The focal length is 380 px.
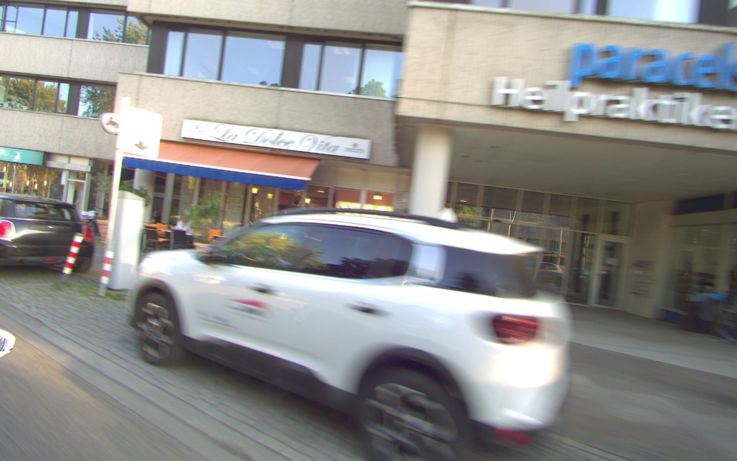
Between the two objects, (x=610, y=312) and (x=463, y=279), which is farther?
(x=610, y=312)

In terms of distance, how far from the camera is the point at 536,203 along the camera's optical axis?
1527cm

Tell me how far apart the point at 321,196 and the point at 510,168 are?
7861 mm

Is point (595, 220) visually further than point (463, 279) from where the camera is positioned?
Yes

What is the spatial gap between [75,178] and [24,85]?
697cm

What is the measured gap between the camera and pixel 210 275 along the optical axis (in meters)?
3.41

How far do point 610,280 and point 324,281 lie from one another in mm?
13440

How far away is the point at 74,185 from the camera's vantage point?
20.9 m

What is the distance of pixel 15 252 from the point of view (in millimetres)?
6128

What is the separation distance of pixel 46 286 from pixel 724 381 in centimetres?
1063

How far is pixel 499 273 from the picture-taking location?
2.43 meters

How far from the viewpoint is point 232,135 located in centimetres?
1200

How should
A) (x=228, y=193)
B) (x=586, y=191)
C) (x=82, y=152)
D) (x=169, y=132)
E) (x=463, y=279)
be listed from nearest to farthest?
(x=463, y=279)
(x=586, y=191)
(x=169, y=132)
(x=228, y=193)
(x=82, y=152)

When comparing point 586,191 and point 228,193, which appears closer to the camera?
point 586,191

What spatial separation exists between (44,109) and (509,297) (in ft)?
101

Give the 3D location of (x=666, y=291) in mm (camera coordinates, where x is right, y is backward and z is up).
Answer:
(8785, -11239, -1435)

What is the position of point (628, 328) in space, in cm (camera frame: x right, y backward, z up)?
(606, -890, -197)

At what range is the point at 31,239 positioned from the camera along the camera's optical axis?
619cm

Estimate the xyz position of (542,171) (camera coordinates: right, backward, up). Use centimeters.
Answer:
(440, -965, 171)

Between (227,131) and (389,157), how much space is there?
521 cm

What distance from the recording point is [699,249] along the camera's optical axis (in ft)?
38.3

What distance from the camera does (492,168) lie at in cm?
1001

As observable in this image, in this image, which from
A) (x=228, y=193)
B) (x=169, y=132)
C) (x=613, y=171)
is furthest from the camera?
(x=228, y=193)
